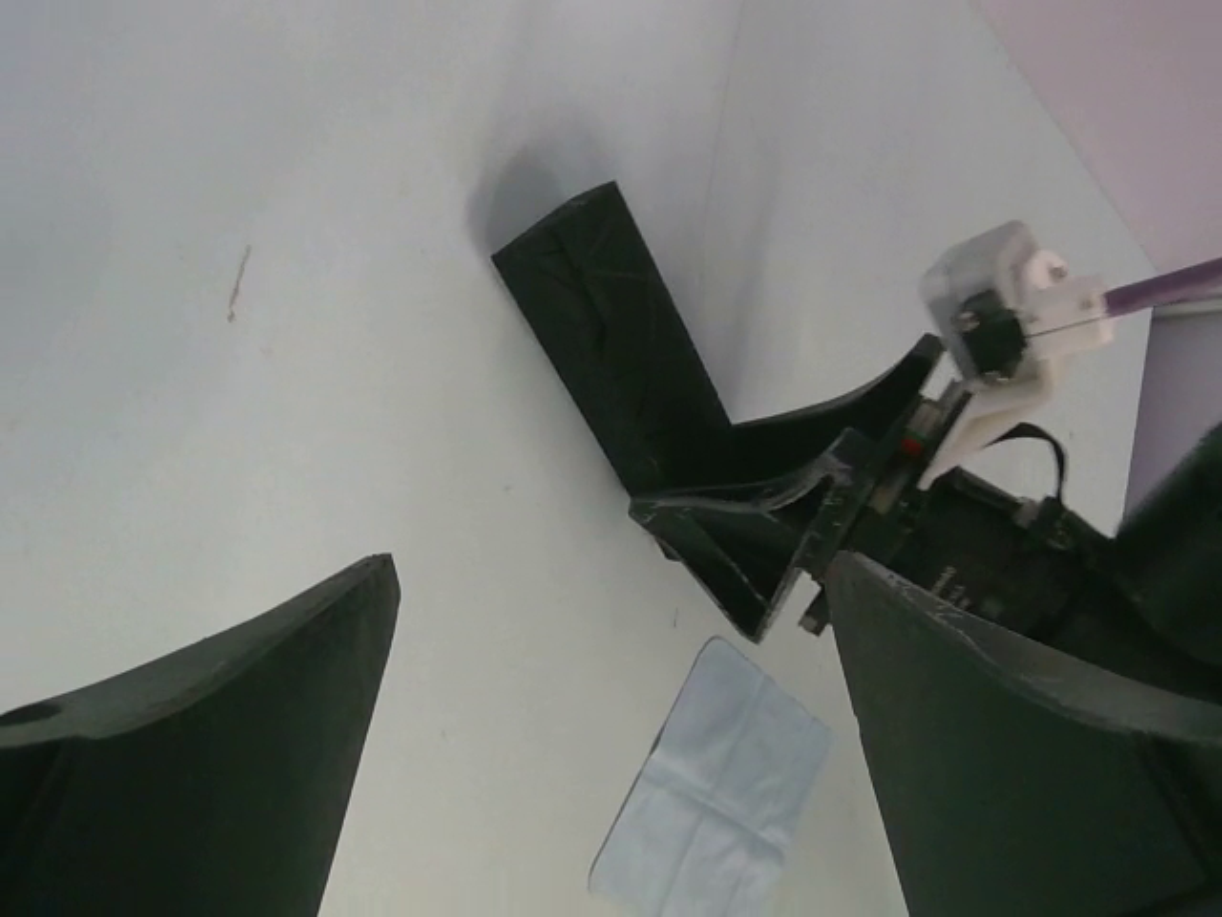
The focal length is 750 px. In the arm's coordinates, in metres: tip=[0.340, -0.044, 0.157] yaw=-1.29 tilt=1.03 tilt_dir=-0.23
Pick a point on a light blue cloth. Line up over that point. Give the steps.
Light blue cloth: at (701, 835)
Spot straight below the gripper: (357, 505)
Error right in the picture ≈ 0.176 m
Error up in the picture ≈ -0.183 m
Picture right, in the arm's axes = (cos(yaw), sin(yaw)) = (cos(-1.29), sin(-1.29)) = (0.277, -0.961)
Picture up, in the arm's axes = (-sin(yaw), cos(yaw)) = (0.961, 0.277)
Move = error right · picture right + error up · picture up = 0.176 · (0.277, -0.961) + (-0.183) · (0.961, 0.277) = (-0.127, -0.220) m
Goal = tip + move = (0.340, -0.044) + (-0.127, -0.220) = (0.213, -0.264) m
Distance to move = √((-0.127)² + (-0.220)²) = 0.254 m
Already lined up (within 0.02 m)? 0.254 ≥ 0.02, so no
